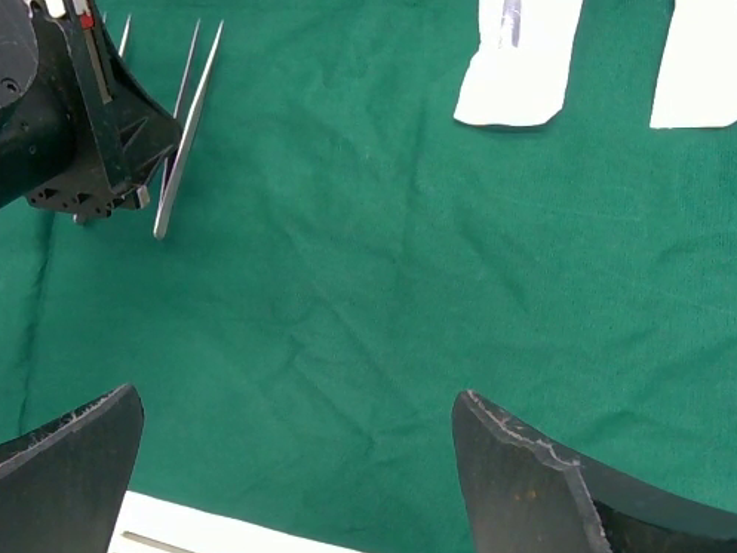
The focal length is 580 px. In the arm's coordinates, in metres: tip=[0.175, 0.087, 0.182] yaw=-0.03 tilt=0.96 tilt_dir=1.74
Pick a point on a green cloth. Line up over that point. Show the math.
Green cloth: at (369, 258)
Spot straight below the gripper: (391, 385)
Offset right in the image ≈ -0.012 m
Offset up in the image ≈ 0.069 m
Image right, in the arm's axes = (cos(yaw), sin(yaw)) = (cos(-0.03), sin(-0.03)) = (1.000, -0.030)
Image up, in the arm's axes = (-sin(yaw), cos(yaw)) = (0.030, 1.000)
Move = offset right × image right + offset up × image up = -0.012 × (1.000, -0.030) + 0.069 × (0.030, 1.000) = (-0.010, 0.069) m
Target = tip + move = (0.175, 0.087) + (-0.010, 0.069) = (0.165, 0.156) m
Distance to move = √((-0.010)² + 0.069²) = 0.070 m
Already lined up (within 0.02 m)? 0.070 ≥ 0.02, so no
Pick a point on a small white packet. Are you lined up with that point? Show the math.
Small white packet: at (528, 11)
Spot straight below the gripper: (391, 385)
Offset right in the image ≈ 0.071 m
Offset up in the image ≈ 0.192 m
Image right, in the arm's axes = (cos(yaw), sin(yaw)) = (cos(-0.03), sin(-0.03)) = (1.000, -0.030)
Image up, in the arm's axes = (-sin(yaw), cos(yaw)) = (0.030, 1.000)
Move = offset right × image right + offset up × image up = 0.071 × (1.000, -0.030) + 0.192 × (0.030, 1.000) = (0.077, 0.190) m
Target = tip + move = (0.175, 0.087) + (0.077, 0.190) = (0.252, 0.277) m
Distance to move = √(0.077² + 0.190²) = 0.205 m
Lined up (within 0.02 m)? 0.205 ≥ 0.02, so no
